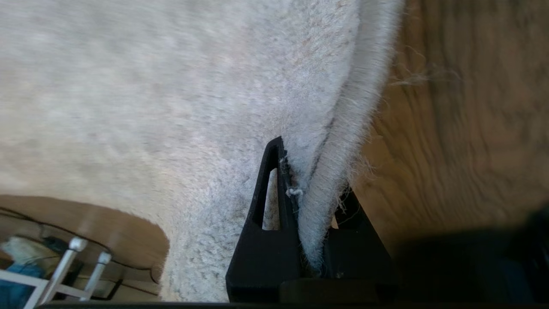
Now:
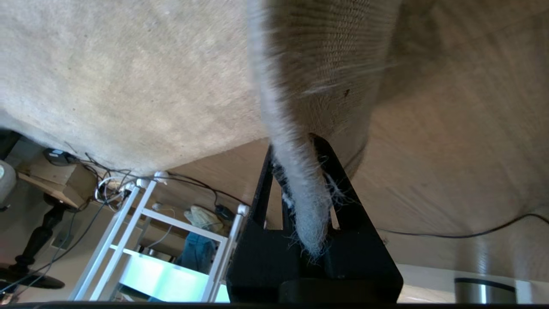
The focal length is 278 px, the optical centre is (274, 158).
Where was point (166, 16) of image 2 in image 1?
out of view
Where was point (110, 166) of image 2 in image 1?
out of view
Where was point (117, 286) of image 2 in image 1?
out of view
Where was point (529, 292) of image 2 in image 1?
out of view
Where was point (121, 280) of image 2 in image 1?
out of view
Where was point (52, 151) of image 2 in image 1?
out of view
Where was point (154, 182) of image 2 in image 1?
out of view
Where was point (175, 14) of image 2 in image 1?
out of view
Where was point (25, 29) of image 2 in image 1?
out of view
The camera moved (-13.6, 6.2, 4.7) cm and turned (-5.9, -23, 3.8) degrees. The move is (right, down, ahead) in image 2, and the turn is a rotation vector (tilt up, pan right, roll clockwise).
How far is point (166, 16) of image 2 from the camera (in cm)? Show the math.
Same point in image 1: out of view, so can't triangulate
Depth ≈ 38.8 cm
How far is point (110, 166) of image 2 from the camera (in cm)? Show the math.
Same point in image 1: out of view, so can't triangulate
Depth ≈ 123.6 cm
